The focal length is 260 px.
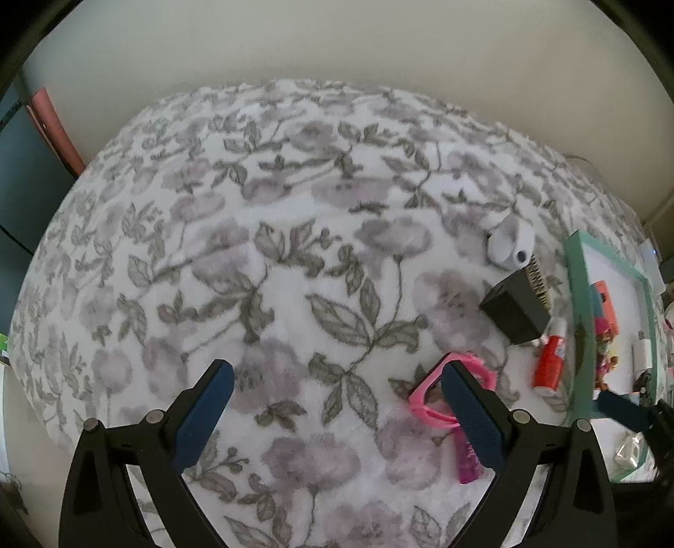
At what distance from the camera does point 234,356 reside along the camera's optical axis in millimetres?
182

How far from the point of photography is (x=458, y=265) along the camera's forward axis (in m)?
0.212

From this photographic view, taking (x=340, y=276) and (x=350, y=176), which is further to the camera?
(x=350, y=176)

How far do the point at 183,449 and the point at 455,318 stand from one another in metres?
0.200

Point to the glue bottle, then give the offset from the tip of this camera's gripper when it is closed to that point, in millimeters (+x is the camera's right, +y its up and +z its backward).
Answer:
[549,363], offset (185, -29, -30)

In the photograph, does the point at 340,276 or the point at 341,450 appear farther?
the point at 340,276

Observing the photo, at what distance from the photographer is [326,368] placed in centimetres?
18.0

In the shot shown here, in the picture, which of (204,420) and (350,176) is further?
(350,176)

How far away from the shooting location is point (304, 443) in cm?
15.8

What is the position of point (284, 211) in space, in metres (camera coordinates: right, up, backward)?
(-0.049, 0.073, -0.232)

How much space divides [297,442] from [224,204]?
0.230 m

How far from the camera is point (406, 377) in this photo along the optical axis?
177mm

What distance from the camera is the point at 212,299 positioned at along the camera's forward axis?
20.0 cm

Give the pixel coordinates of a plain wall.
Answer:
[337, 50]

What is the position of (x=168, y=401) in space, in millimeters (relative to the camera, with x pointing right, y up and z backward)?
(-138, -92, -166)

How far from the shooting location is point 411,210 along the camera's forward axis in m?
0.233

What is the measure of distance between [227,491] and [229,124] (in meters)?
0.440

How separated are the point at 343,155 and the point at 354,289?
0.540 ft

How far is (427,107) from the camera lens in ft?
1.049
